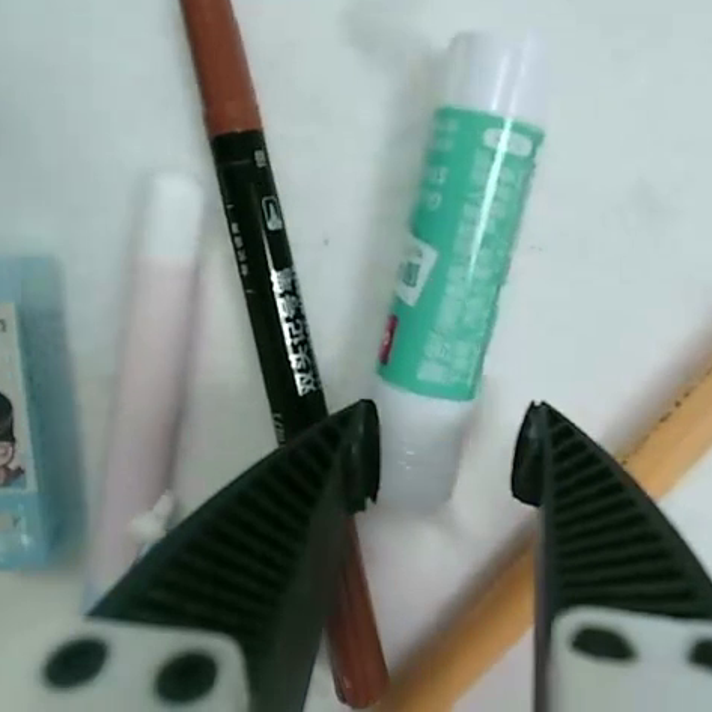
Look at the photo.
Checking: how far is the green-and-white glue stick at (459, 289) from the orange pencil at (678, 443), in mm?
55

